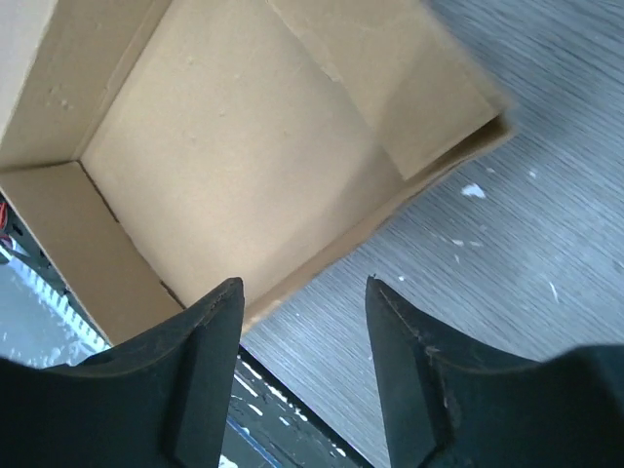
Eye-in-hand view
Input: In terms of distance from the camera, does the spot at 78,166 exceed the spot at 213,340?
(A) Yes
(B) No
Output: A
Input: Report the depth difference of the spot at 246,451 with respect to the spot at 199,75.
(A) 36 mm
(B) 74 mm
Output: B
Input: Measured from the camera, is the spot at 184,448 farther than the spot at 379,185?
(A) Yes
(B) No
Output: B
